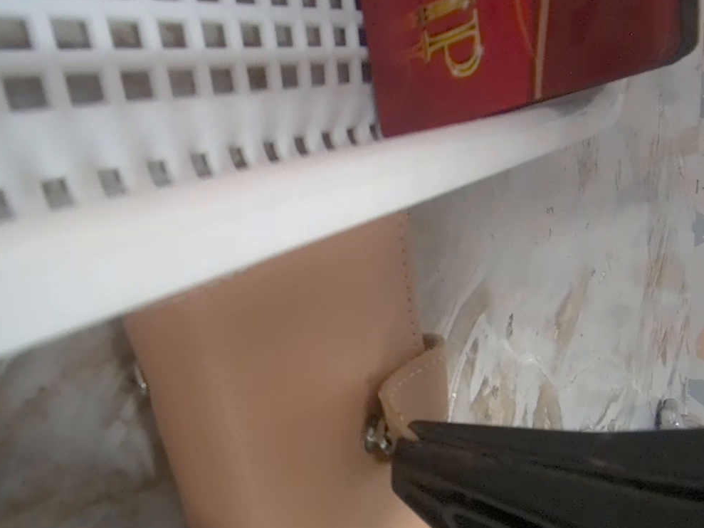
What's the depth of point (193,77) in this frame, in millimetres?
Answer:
That's 92 millimetres.
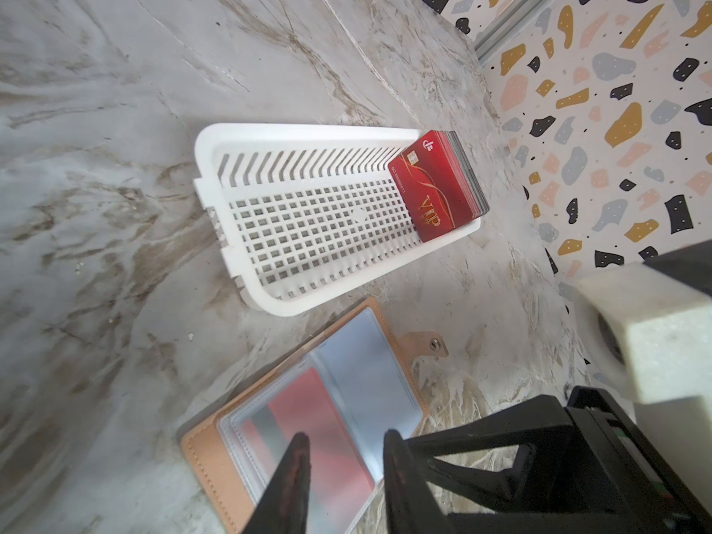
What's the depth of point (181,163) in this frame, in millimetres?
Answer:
That's 184 millimetres.
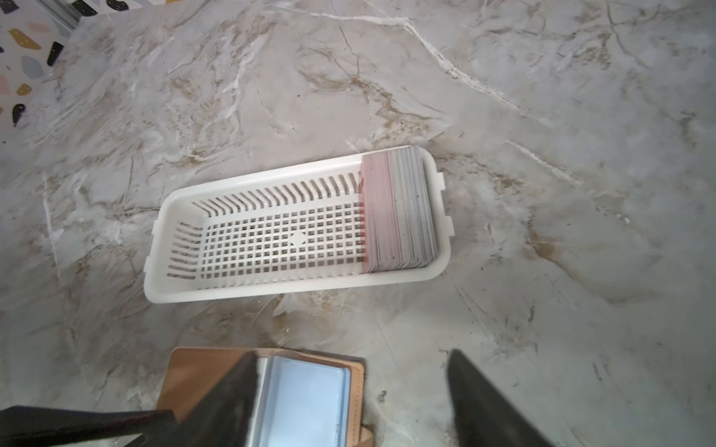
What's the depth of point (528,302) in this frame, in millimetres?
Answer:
That's 193 millimetres.
